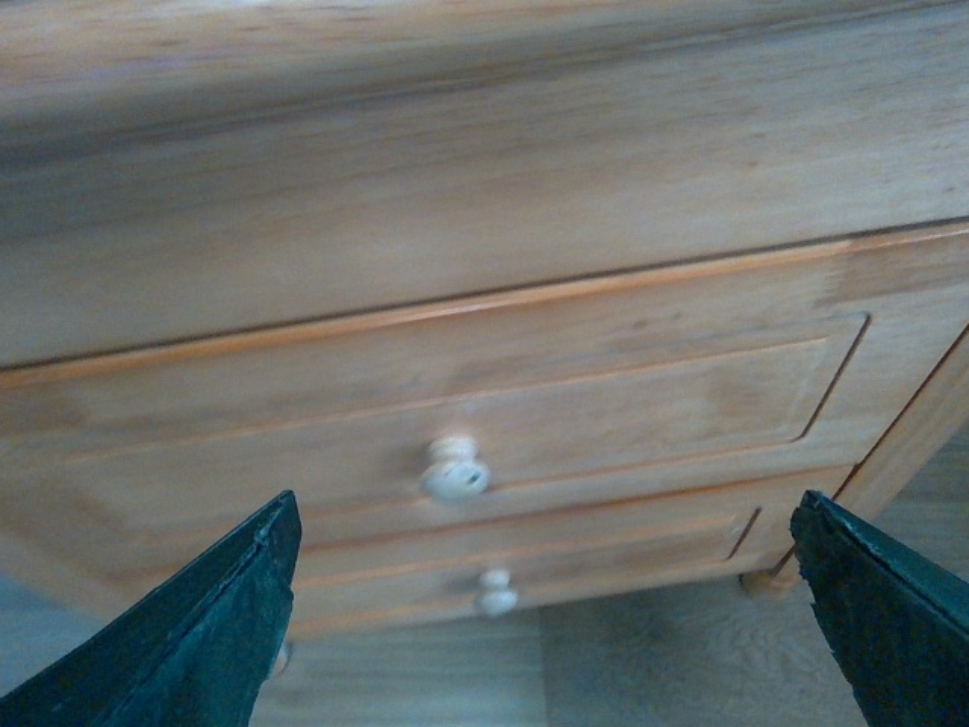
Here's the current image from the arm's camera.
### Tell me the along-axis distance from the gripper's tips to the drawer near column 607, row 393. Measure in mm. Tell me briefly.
Something like 103 mm.

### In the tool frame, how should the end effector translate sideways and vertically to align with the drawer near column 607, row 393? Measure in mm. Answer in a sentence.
You'd move 34 mm to the right and 42 mm down.

